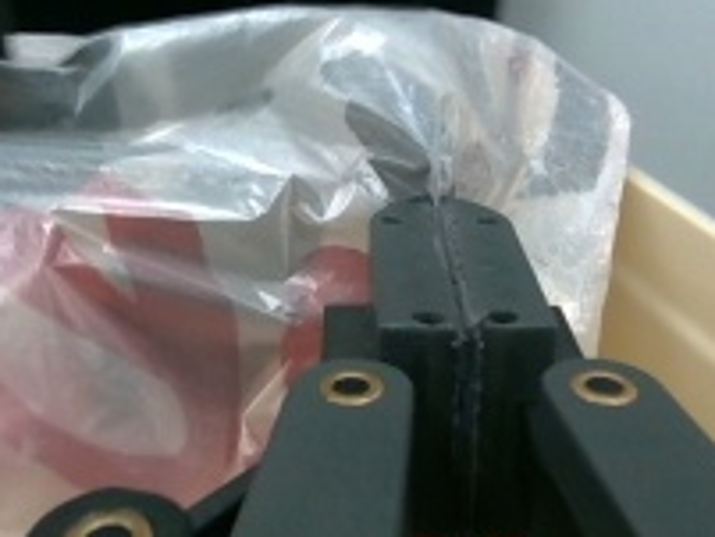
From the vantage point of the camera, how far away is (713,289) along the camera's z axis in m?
0.15

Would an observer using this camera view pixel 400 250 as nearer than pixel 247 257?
Yes

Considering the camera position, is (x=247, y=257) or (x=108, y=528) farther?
(x=247, y=257)

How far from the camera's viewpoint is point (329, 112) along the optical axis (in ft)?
0.60

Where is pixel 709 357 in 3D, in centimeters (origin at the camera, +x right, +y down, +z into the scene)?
(6.7, 1.7, 14.6)

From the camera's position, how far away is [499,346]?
8.1 cm

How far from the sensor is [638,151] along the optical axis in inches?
66.22

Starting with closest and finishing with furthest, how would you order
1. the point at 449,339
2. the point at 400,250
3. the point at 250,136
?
the point at 449,339, the point at 400,250, the point at 250,136

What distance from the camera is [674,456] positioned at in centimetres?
6.3

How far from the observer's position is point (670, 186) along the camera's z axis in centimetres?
165.3

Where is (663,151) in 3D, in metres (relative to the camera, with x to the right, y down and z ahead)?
(0.658, -0.253, 1.637)

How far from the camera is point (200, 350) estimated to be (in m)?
0.14

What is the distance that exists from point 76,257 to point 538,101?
0.11 m

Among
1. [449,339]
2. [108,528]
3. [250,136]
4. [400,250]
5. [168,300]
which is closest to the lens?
[108,528]

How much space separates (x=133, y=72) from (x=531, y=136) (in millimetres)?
98

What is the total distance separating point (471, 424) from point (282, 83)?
12.7cm

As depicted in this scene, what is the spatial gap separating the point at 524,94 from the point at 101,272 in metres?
0.10

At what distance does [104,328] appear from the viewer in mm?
139

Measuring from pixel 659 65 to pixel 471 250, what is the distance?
1.64 meters

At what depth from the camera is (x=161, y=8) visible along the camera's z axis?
4.744ft

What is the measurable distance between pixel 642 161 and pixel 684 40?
288 mm

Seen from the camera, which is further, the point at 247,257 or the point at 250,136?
the point at 250,136

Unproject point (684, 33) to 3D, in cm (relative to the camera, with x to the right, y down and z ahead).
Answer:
(65.1, -46.7, 149.4)
